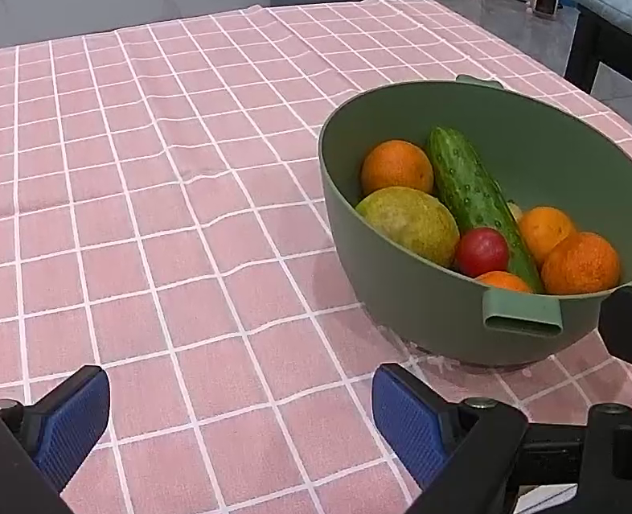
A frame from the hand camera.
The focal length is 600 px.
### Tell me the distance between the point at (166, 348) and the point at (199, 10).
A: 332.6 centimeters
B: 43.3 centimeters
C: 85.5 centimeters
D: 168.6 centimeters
D

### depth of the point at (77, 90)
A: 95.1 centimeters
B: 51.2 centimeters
B

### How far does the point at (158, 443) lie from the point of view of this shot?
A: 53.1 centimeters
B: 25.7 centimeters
B

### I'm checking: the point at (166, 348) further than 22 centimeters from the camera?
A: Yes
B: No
A

